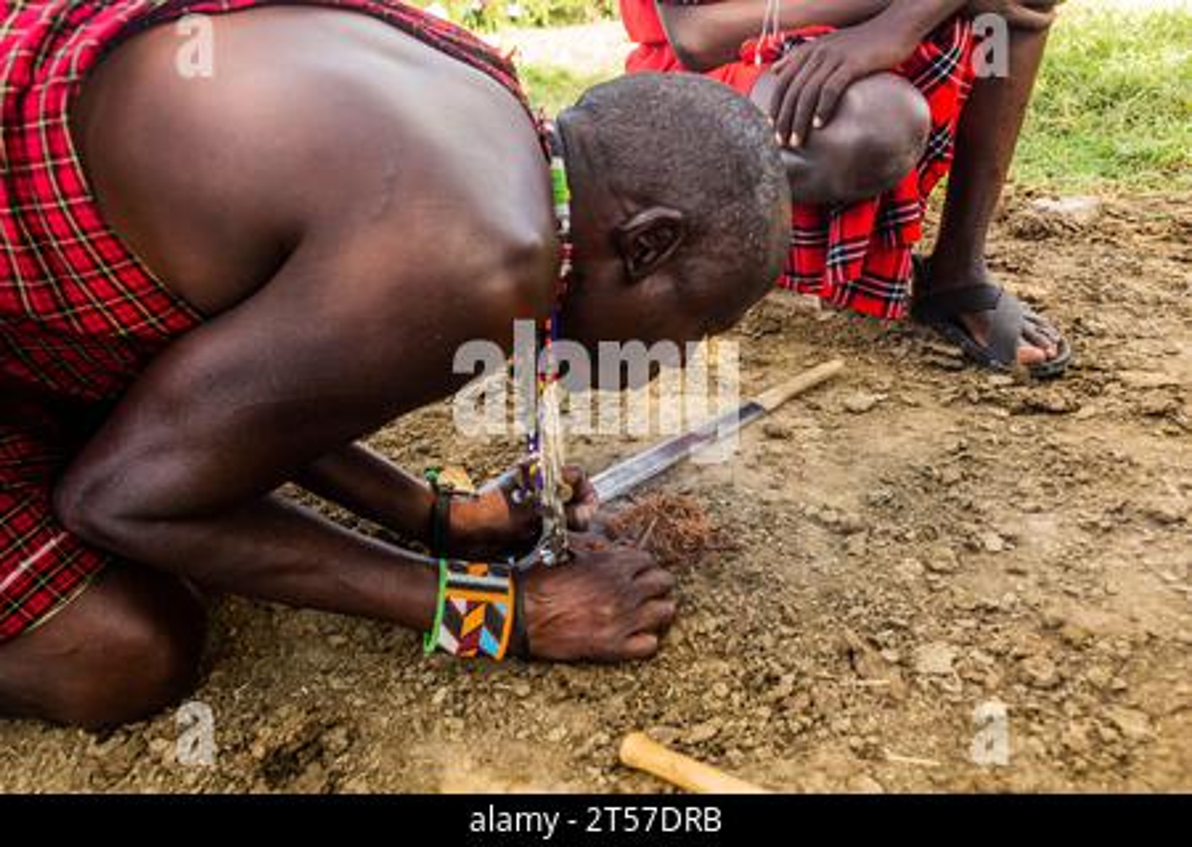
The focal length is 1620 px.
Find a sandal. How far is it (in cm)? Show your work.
Location: (997, 318)
Edge pixels: (917, 276), (1068, 363)
Size in pixels = sqrt((1068 - 917)**2 + (363 - 276)**2) = 174 px
Actual size ~ 17.9 cm
Distance = focal length * actual size / size in pixels = 1620 * 17.9 / 174 = 166.7 cm
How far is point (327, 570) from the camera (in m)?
1.15
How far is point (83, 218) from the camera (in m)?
1.03
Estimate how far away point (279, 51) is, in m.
1.00
